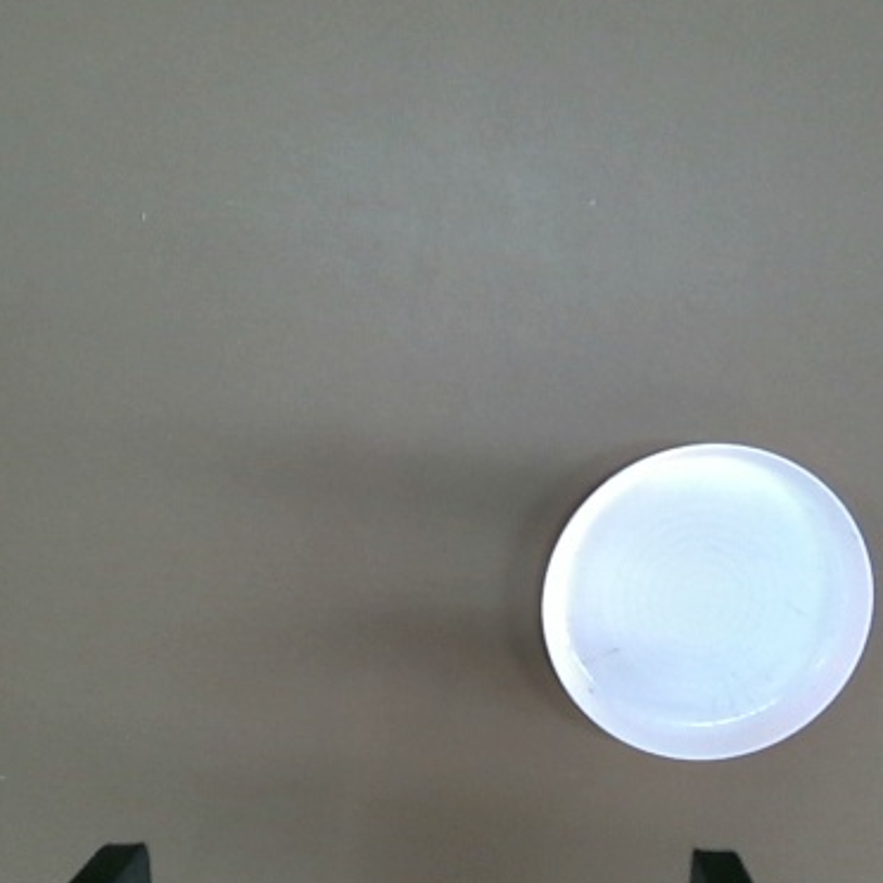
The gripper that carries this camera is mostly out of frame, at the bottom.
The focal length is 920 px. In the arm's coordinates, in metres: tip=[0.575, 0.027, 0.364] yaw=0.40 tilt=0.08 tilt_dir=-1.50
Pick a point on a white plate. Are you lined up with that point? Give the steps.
White plate: at (710, 601)
Spot straight below the gripper: (481, 517)
Gap right in the image ≈ 0.132 m
Gap up in the image ≈ -0.049 m
Image right, in the arm's axes = (cos(yaw), sin(yaw)) = (cos(0.40), sin(0.40)) = (0.921, 0.389)
Image up, in the arm's axes = (-sin(yaw), cos(yaw)) = (-0.389, 0.921)
Move = gap right × image right + gap up × image up = 0.132 × (0.921, 0.389) + (-0.049) × (-0.389, 0.921) = (0.141, 0.006) m
New position = tip + move = (0.575, 0.027) + (0.141, 0.006) = (0.716, 0.033) m
Distance to move = √(0.141² + 0.006²) = 0.141 m
Lined up (within 0.02 m)? 0.141 ≥ 0.02, so no
